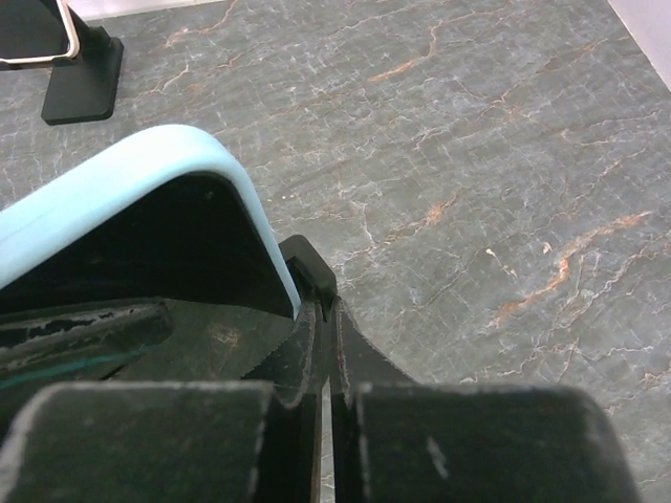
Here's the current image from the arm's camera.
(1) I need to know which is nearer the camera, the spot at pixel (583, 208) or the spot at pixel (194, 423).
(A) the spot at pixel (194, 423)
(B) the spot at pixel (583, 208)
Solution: (A) the spot at pixel (194, 423)
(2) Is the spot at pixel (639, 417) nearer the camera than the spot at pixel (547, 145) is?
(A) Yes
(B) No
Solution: (A) Yes
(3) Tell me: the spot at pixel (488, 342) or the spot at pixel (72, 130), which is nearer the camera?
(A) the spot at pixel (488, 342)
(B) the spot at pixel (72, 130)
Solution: (A) the spot at pixel (488, 342)
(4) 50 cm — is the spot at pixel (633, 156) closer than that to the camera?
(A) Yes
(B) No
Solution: (A) Yes
